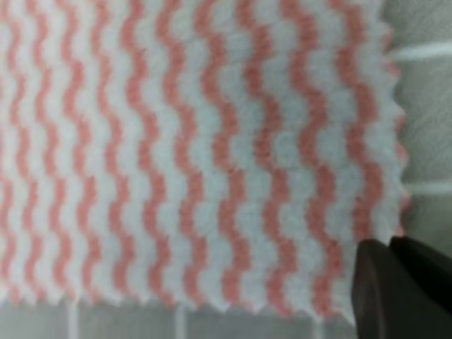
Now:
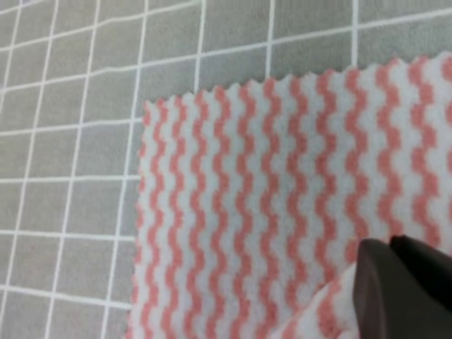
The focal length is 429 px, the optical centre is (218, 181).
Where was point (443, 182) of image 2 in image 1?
out of view
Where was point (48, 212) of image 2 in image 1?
out of view
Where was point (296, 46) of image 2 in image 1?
out of view
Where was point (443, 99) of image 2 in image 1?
out of view
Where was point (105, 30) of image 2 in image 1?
out of view
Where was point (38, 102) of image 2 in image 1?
out of view
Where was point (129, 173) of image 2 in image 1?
out of view
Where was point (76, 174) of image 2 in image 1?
out of view
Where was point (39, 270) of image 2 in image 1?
out of view
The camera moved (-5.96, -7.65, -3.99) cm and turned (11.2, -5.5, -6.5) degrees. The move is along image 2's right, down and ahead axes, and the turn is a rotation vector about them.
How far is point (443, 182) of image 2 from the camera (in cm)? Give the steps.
In image 1: out of view, so can't triangulate
Depth by eye ≈ 19.0 cm
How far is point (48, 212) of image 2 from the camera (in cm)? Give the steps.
In image 1: out of view, so can't triangulate
Depth by eye ≈ 30.8 cm
